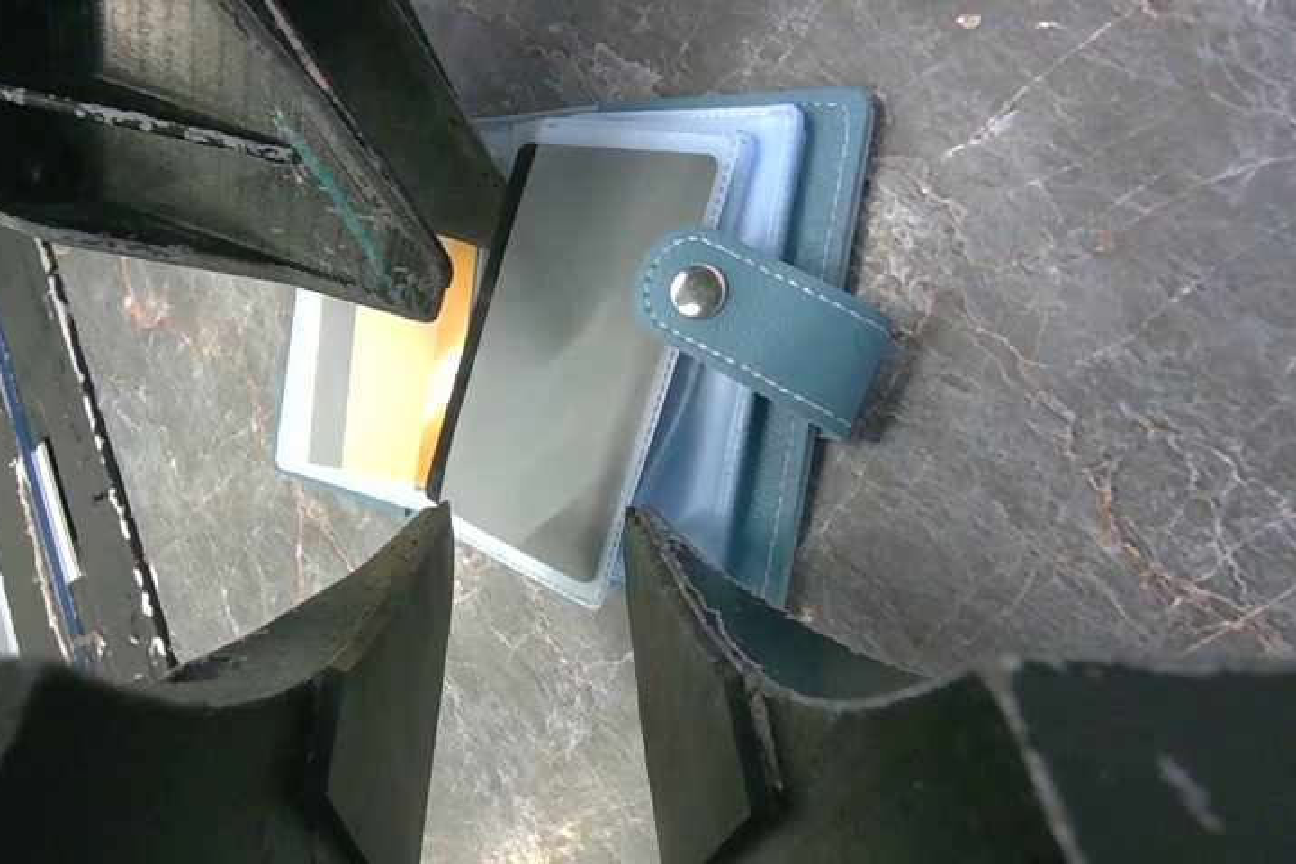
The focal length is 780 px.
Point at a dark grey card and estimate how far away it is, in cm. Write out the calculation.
Position in the image: (567, 360)
Endpoints: (511, 544), (625, 149)
Apparent span = √((625 − 511)² + (544 − 149)²) = 411 px
Real span ≈ 8.7 cm
Distance from the camera = focal length × real span / apparent span = 780 × 8.7 / 411 = 16.5 cm
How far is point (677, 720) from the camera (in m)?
0.086
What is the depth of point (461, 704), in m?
0.200
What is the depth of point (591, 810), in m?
0.176
